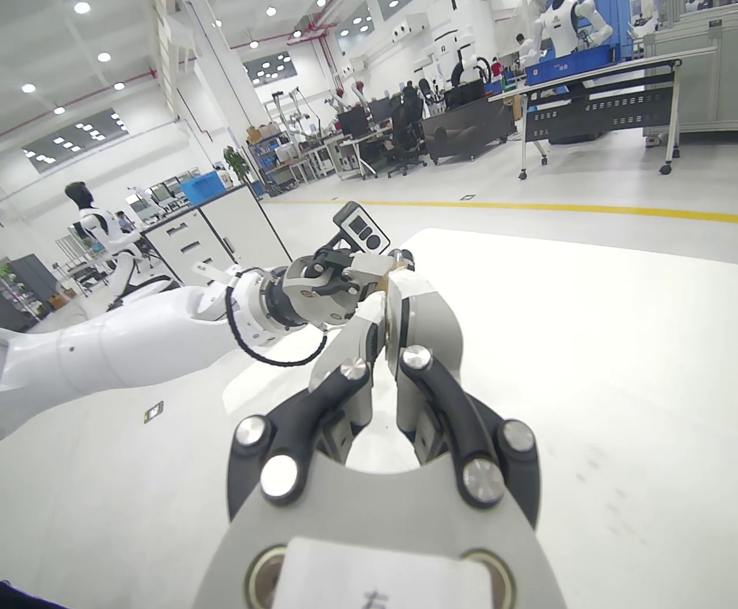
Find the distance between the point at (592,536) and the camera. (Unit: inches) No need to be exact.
Estimated at 7 inches.
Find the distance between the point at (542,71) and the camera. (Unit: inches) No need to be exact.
Estimated at 76 inches.
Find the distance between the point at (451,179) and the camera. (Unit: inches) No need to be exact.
Estimated at 126 inches.
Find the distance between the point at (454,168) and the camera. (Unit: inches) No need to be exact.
Estimated at 140 inches.
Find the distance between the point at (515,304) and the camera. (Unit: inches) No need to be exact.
Estimated at 16 inches.
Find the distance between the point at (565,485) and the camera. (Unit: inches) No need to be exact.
Estimated at 9 inches.
